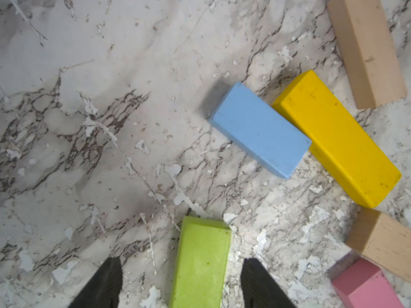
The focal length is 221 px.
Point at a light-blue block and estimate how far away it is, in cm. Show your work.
Position in the image: (259, 131)
Edges: (221, 100), (299, 162)
Size in the image = sqrt((299 - 221)**2 + (162 - 100)**2) = 100 px
Physical size ~ 6.2 cm
Depth = focal length * physical size / size in the image = 221 * 6.2 / 100 = 13.7 cm
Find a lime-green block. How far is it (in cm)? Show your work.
Position in the image: (198, 271)
Edges: (174, 270), (224, 279)
Size in the image = sqrt((224 - 174)**2 + (279 - 270)**2) = 51 px
Physical size ~ 3.1 cm
Depth = focal length * physical size / size in the image = 221 * 3.1 / 51 = 13.4 cm
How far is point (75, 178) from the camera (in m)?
0.14
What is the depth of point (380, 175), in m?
0.14
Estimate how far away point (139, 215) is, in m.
0.15
